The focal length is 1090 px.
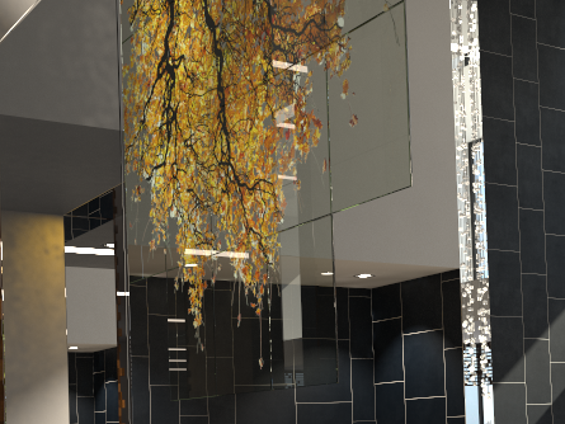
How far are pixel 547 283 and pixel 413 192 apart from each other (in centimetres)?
156

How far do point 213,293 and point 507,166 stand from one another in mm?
5390

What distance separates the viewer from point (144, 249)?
5084 millimetres

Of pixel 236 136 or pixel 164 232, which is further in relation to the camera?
pixel 164 232

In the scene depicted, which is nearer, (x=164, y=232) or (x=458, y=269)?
(x=164, y=232)

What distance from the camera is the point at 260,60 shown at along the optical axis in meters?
4.22

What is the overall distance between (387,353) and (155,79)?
514cm

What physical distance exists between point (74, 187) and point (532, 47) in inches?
298

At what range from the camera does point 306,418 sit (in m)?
9.38

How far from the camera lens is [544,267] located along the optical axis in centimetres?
933

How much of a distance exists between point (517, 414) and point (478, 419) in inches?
17.0

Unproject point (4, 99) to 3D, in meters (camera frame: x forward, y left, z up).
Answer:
(2.71, 0.64, 0.25)

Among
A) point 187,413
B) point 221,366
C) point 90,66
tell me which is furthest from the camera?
point 187,413

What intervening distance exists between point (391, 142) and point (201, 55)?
1465mm

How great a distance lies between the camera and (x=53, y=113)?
9.07ft

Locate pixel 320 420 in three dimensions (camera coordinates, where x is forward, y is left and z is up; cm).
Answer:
(944, -32, -181)

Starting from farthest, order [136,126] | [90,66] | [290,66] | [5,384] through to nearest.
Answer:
[136,126] > [290,66] > [90,66] > [5,384]

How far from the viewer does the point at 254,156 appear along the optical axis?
13.8 feet

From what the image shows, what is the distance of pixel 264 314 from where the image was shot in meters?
4.06

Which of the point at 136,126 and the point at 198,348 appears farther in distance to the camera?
the point at 136,126

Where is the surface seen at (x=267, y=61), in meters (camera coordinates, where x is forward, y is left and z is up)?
(4.18, 0.05, 0.54)

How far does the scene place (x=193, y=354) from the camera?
4568 millimetres

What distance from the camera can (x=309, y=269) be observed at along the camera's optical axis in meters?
3.81
